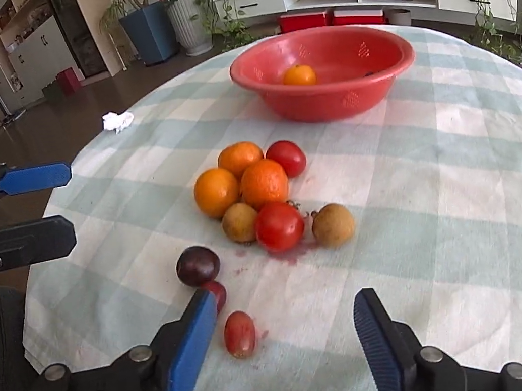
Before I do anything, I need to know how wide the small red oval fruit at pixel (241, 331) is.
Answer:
approx. 1.8 cm
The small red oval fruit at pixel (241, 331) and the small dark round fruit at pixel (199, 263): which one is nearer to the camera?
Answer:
the small red oval fruit
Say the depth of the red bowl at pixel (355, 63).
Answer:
approx. 35.2 cm
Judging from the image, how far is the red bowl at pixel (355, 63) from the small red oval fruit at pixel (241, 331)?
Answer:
approx. 34.2 cm
